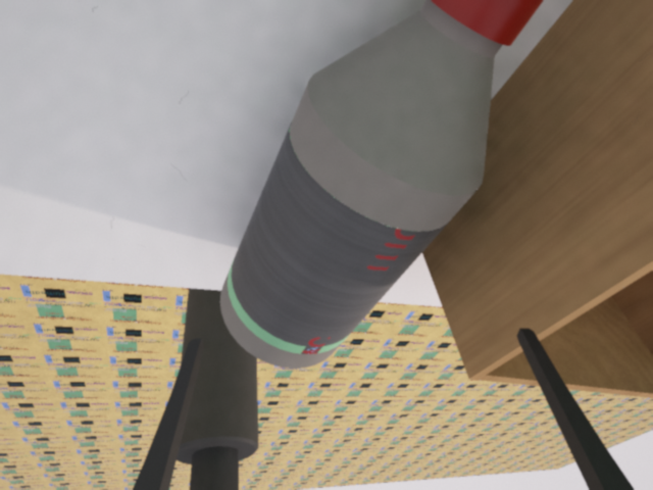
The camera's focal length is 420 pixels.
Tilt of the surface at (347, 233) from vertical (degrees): 68
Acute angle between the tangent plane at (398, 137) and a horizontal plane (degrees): 42
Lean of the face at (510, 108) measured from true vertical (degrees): 0
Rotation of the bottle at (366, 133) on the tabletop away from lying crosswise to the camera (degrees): 66
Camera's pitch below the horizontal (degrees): 41
